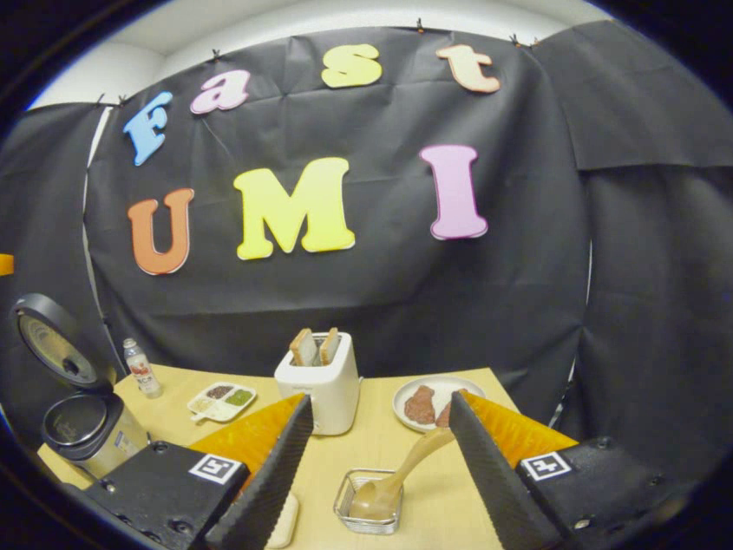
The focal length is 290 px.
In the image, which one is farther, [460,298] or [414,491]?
[460,298]

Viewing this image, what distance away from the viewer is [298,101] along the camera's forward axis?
0.707 meters

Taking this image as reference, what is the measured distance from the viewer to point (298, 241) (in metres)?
0.763

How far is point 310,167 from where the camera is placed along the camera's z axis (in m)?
0.745

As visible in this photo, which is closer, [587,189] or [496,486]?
[496,486]

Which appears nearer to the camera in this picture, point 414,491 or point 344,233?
point 414,491

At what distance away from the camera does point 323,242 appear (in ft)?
2.490

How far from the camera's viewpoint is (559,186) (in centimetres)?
68.8

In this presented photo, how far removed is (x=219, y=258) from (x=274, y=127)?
1.614 feet

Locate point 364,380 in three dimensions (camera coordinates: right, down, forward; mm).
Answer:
(-6, 295, 642)

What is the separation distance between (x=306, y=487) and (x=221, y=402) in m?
0.346

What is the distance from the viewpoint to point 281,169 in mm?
747

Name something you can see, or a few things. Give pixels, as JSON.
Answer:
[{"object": "clear holder", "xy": [369, 501]}]

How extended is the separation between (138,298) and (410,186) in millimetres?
1021

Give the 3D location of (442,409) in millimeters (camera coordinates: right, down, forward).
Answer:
(149, 300, 472)

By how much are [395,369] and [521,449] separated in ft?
2.470

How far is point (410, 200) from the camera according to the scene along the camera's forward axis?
0.731 m

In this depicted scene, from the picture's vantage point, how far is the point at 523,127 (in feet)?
2.244
